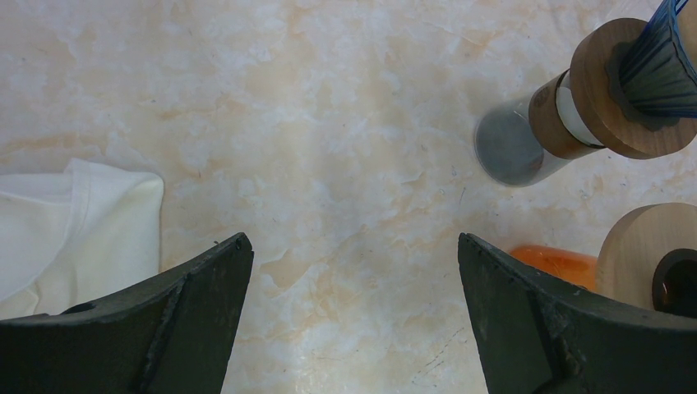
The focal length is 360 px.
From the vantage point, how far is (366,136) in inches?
13.56

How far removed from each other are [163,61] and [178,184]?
11.5 cm

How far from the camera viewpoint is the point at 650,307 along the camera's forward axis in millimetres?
209

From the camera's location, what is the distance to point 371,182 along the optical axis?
0.337 metres

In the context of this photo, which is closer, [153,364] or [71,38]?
[153,364]

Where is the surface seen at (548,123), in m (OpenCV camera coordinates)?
(0.153, -0.058, 0.278)

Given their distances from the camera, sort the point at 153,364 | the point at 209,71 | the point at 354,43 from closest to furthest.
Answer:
1. the point at 153,364
2. the point at 209,71
3. the point at 354,43

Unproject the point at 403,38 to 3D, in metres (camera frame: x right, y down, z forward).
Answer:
(0.052, -0.168, 0.373)

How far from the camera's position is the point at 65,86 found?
0.296 meters

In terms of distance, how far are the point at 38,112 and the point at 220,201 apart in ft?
0.533

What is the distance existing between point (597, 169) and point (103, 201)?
47.0cm

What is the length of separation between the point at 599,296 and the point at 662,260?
188 mm

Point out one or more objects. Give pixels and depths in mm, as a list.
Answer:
- white cloth [74,222]: 222 mm
- table [329,123]: 339 mm

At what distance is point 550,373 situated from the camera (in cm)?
7.9

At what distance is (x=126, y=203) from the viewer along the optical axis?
0.268m

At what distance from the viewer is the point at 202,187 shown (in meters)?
0.304

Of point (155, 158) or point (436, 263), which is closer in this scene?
point (155, 158)

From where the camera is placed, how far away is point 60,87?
11.62 inches
